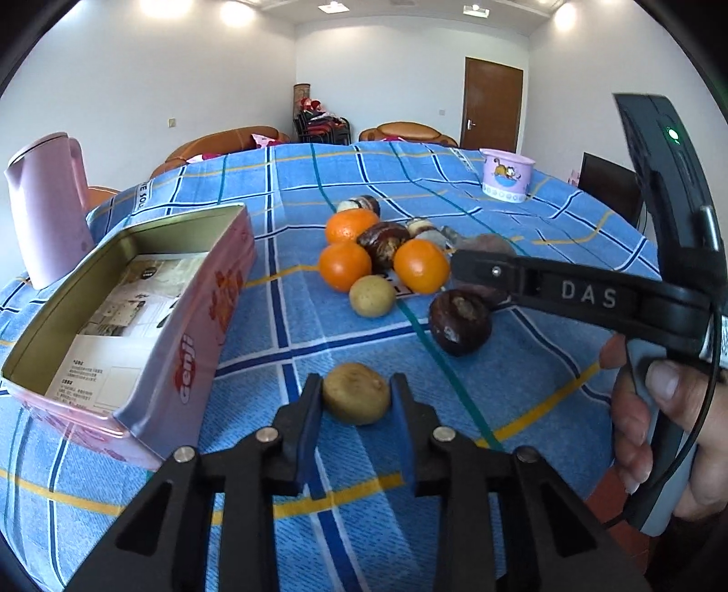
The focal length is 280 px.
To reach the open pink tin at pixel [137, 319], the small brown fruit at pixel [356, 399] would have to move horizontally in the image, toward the left.
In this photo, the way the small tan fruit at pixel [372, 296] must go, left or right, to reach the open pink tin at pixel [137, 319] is left.
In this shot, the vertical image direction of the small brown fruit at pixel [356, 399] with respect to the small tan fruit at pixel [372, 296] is down.
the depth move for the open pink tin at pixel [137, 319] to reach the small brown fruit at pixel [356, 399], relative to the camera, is closer
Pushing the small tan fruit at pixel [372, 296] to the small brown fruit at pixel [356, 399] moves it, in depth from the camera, closer
